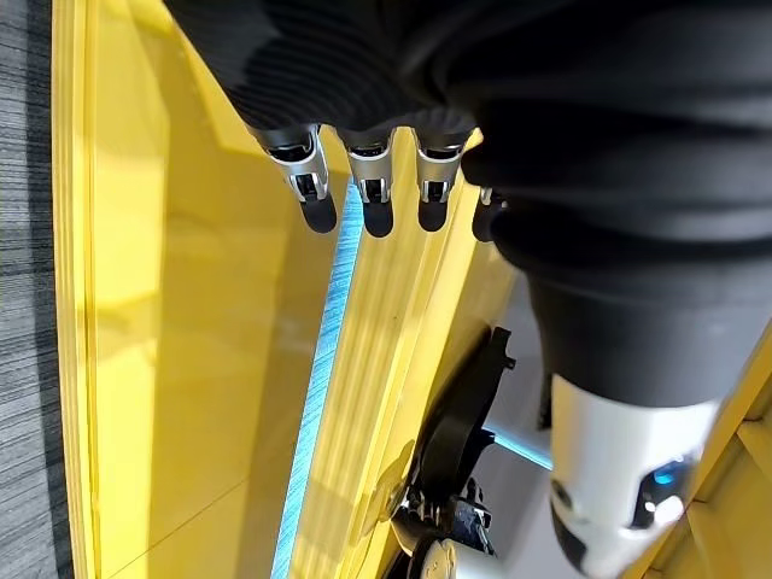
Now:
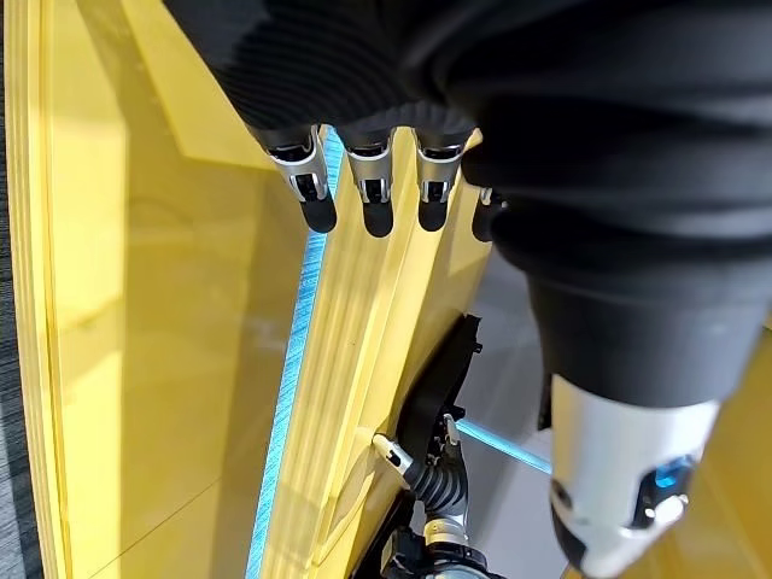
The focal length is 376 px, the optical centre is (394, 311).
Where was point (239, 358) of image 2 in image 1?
[269, 358]
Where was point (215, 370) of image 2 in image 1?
[245, 369]
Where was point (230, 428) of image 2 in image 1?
[259, 428]
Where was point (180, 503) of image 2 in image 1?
[207, 501]
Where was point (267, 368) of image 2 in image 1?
[295, 369]
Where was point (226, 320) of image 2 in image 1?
[257, 318]
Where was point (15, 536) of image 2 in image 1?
[48, 526]
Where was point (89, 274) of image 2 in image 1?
[128, 266]
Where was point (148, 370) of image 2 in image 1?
[181, 365]
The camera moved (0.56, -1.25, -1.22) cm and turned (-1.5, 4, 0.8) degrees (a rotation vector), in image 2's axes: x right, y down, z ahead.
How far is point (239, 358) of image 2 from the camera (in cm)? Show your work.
Match in image 1: (269, 358)
Lens distortion: small
Without the rotation = (269, 358) rotated by (1.5, -4, -0.8) degrees = (240, 351)
Shift in y = 351 - 358 = -7 px, too small to triangulate
Depth by eye ≈ 57.2 cm
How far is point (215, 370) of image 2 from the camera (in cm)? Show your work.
Match in image 1: (245, 369)
Lens distortion: small
Without the rotation = (245, 369) rotated by (1.5, -4, -0.8) degrees = (215, 363)
Shift in y = 363 - 370 = -7 px, too small to triangulate
Depth by eye ≈ 53.2 cm
